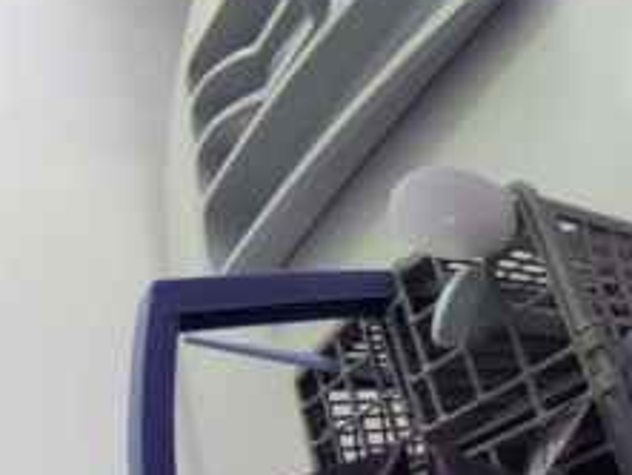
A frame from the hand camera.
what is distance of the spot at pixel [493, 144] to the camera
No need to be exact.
Approx. 35 centimetres
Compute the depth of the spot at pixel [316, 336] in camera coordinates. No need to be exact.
Approx. 49 centimetres
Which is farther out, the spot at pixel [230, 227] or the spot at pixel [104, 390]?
The spot at pixel [104, 390]
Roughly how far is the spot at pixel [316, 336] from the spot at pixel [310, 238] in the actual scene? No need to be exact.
Approx. 8 centimetres
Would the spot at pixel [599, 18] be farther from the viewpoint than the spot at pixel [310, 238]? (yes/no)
No
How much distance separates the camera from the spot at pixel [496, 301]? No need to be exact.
Approx. 18 centimetres
